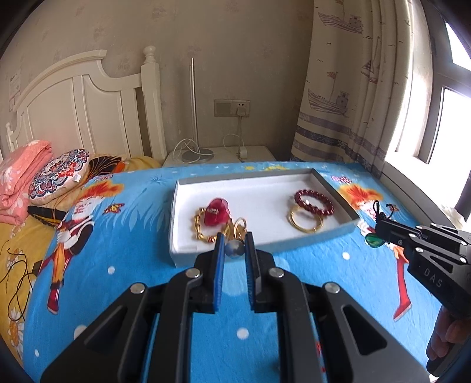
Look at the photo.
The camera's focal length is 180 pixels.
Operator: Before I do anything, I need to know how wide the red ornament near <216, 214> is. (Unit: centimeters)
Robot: About 3.7 centimeters.
